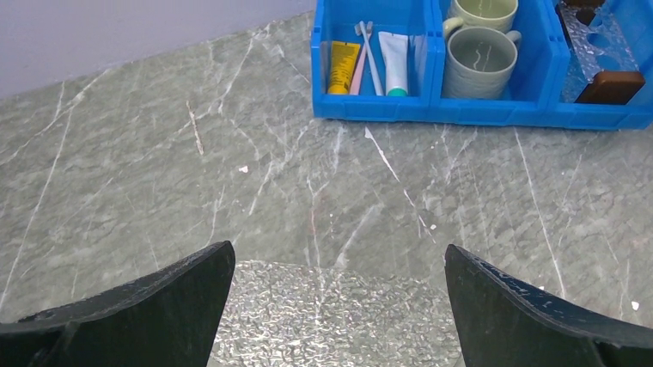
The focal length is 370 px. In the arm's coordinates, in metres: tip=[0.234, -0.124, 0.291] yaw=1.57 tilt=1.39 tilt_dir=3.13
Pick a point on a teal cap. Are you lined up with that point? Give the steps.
Teal cap: pixel (398, 92)
Spot straight below the gripper: (340, 352)
Gap right in the picture ≈ 0.074 m
Gap up in the picture ≈ 0.336 m
Picture right, in the arm's axes = (cos(yaw), sin(yaw)) = (cos(1.57), sin(1.57)) = (0.001, 1.000)
Picture up, in the arm's axes = (-sin(yaw), cos(yaw)) = (-1.000, 0.001)
Move = gap right × picture right + gap up × picture up = 0.074 × (0.001, 1.000) + 0.336 × (-1.000, 0.001) = (-0.336, 0.074) m
Goal = tip + move = (0.234, -0.124) + (-0.336, 0.074) = (-0.102, -0.050) m
Length of the move = √((-0.336)² + 0.074²) = 0.344 m
Lined up (within 0.02 m)? 0.344 ≥ 0.02, so no
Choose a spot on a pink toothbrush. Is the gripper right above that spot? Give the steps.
Pink toothbrush: pixel (357, 85)
Spot straight below the gripper: (340, 352)
Gap right in the picture ≈ 0.018 m
Gap up in the picture ≈ 0.369 m
Picture right, in the arm's axes = (cos(yaw), sin(yaw)) = (cos(1.57), sin(1.57)) = (0.001, 1.000)
Picture up, in the arm's axes = (-sin(yaw), cos(yaw)) = (-1.000, 0.001)
Move = gap right × picture right + gap up × picture up = 0.018 × (0.001, 1.000) + 0.369 × (-1.000, 0.001) = (-0.369, 0.018) m
Goal = tip + move = (0.234, -0.124) + (-0.369, 0.018) = (-0.135, -0.106) m
Length of the move = √((-0.369)² + 0.018²) = 0.369 m
Lined up (within 0.02 m)? 0.369 ≥ 0.02, so no
